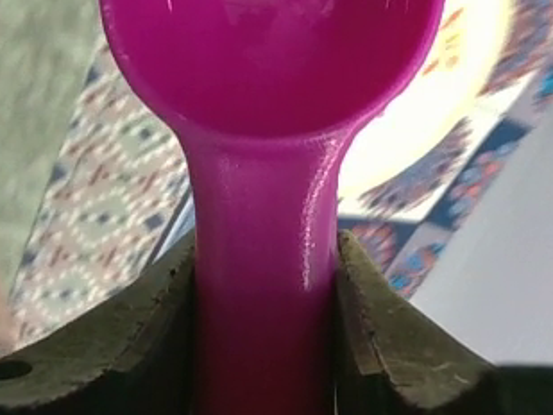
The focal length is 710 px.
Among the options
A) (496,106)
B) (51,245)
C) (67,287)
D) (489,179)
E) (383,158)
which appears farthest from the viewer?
(489,179)

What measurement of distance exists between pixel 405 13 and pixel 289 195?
3.3cm

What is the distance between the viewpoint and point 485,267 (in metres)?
0.65

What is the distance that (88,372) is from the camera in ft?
0.25

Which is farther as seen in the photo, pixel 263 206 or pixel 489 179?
pixel 489 179

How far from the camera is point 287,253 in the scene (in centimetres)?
10.9

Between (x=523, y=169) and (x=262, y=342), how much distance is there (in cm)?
54.6

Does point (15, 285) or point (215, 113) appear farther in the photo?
point (15, 285)

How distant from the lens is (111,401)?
0.07m

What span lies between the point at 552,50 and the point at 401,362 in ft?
1.69

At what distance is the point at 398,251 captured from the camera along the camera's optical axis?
2.050 feet

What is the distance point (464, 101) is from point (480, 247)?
191mm

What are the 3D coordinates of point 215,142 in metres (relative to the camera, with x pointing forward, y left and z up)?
(0.105, 0.009, 0.010)

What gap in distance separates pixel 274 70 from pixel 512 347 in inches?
22.80

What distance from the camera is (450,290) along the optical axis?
2.240ft

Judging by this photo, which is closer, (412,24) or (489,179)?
(412,24)

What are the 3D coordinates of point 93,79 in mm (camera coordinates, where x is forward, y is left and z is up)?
(352, 91, 65)

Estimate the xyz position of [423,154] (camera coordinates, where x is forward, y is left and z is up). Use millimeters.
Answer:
(524, -110, 40)

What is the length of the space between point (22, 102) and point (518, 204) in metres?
0.44

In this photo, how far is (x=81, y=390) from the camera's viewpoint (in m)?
0.06

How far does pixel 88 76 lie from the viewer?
0.35m

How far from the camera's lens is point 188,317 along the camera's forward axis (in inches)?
4.16

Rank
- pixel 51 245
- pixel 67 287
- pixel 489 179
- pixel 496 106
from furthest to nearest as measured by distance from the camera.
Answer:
pixel 489 179, pixel 496 106, pixel 67 287, pixel 51 245
